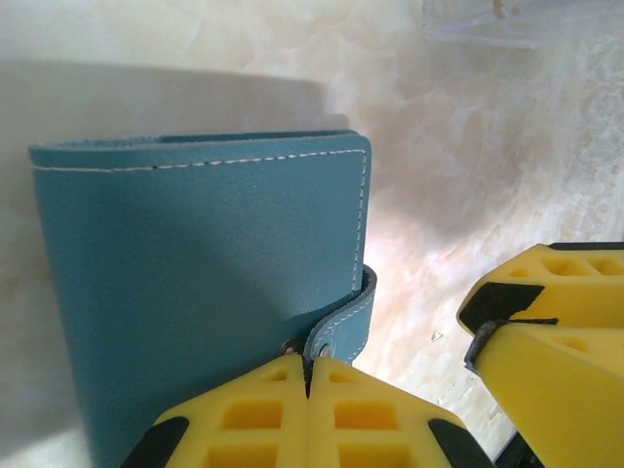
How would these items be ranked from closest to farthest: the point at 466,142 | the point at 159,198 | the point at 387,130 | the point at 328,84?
the point at 159,198, the point at 328,84, the point at 387,130, the point at 466,142

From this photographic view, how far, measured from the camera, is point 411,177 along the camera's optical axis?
5.73 inches

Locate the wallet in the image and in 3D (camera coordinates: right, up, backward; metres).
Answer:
(195, 274), at (-0.021, -0.007, -0.072)

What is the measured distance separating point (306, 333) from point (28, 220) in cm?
6.4

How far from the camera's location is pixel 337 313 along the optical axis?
3.92 inches

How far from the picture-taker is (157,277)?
0.068 meters

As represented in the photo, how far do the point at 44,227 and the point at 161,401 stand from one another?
40 millimetres

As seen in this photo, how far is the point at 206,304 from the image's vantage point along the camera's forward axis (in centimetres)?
7.6

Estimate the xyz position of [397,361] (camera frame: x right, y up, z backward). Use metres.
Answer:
(0.042, -0.057, -0.177)

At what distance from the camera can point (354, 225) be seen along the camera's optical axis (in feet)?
0.324

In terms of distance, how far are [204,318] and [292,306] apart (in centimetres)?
2.3

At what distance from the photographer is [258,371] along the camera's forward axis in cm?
8.1

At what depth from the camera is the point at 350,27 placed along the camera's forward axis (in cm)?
10.7

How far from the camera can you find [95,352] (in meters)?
0.068

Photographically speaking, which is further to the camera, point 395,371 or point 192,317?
point 395,371

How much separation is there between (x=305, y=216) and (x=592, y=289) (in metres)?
0.078

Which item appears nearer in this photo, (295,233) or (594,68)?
(295,233)

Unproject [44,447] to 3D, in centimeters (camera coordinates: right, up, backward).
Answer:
(-5.6, -4.5, -8.1)
